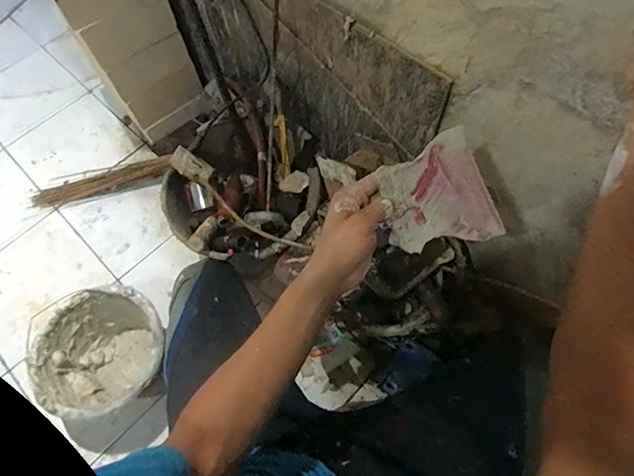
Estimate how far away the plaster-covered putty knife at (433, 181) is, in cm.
45.8
